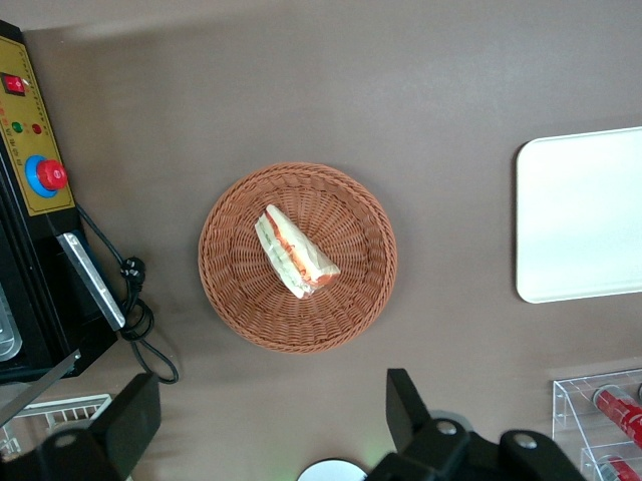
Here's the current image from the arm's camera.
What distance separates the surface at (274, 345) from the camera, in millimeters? 601 mm
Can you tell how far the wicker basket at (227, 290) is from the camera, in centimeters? 59.9 cm
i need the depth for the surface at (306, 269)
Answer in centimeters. 51.1 cm
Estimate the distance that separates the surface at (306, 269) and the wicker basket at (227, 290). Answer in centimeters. 15.8 cm
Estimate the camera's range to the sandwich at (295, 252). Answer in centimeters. 52.7 cm
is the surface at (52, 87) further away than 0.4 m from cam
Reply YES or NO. YES
